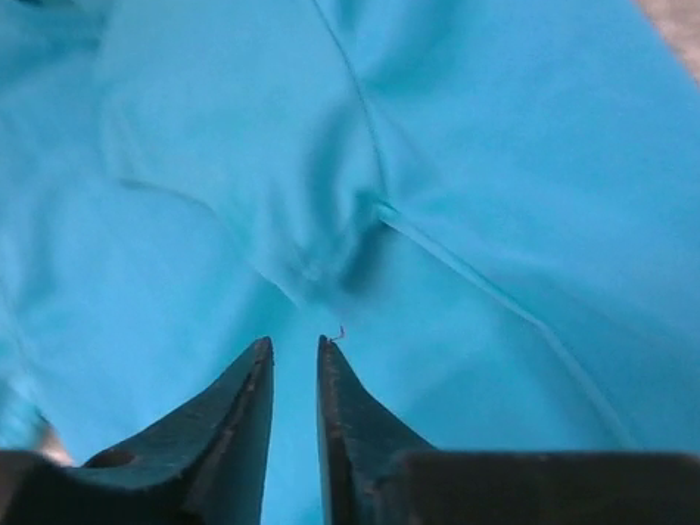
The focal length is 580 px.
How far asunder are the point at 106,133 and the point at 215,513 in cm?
24.4

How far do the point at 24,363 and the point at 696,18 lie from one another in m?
0.336

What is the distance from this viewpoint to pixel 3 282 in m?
0.306

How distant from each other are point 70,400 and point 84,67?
17.4 cm

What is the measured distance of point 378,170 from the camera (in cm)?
22.3

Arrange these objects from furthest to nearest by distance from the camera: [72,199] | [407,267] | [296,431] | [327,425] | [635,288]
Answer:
[72,199] → [296,431] → [407,267] → [635,288] → [327,425]

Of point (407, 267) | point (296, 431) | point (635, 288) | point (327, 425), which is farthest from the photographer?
point (296, 431)

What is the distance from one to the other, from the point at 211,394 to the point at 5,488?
7.3 cm

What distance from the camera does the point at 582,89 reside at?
0.202m

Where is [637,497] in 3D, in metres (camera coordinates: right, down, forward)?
(0.016, 0.013, 0.033)

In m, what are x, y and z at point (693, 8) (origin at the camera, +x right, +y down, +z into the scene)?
(0.108, -0.080, 0.190)

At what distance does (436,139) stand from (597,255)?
0.070 meters

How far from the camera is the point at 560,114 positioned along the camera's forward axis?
205mm

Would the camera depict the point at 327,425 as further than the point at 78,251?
No

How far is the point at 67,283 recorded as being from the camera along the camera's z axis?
0.292 meters

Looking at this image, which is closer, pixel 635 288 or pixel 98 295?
pixel 635 288

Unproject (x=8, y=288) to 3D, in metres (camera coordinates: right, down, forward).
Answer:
(-0.188, 0.014, 0.305)

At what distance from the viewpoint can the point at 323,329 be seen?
9.67 inches

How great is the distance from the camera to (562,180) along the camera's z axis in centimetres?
20.7

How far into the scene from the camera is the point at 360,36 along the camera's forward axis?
220mm

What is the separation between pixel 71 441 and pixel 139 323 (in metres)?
0.088

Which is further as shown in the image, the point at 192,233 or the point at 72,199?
the point at 72,199

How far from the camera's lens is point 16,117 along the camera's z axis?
11.32 inches
